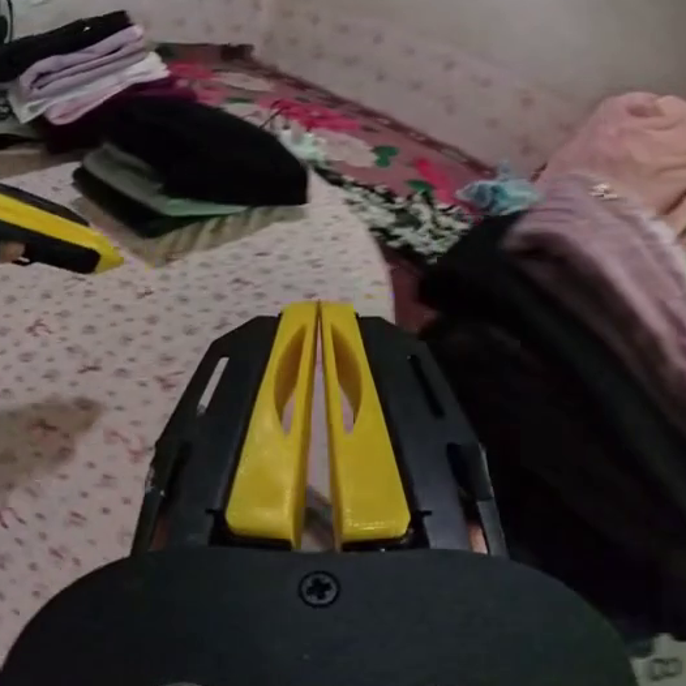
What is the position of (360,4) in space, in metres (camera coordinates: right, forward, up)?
(0.127, 1.367, 1.712)

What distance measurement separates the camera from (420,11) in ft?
4.201

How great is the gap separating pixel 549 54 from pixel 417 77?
0.643 meters

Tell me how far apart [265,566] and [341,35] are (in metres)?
2.179

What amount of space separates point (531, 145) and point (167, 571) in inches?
73.01

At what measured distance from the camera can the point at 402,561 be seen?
2.04 inches

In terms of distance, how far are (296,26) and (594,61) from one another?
60.88 inches

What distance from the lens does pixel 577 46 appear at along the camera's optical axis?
106.5 centimetres

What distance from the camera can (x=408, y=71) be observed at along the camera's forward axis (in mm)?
1460

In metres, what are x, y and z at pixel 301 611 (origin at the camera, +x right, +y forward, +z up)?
(-0.005, 0.045, -0.039)

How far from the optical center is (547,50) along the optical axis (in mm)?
1139

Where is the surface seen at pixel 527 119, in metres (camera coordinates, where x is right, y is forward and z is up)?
(0.855, 1.340, 0.979)

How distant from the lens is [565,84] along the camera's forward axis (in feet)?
3.874

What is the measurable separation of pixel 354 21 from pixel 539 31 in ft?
3.054

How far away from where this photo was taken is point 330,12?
1.441m

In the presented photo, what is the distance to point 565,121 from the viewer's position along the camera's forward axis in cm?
126.6

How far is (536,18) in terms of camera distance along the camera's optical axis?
3.541 ft
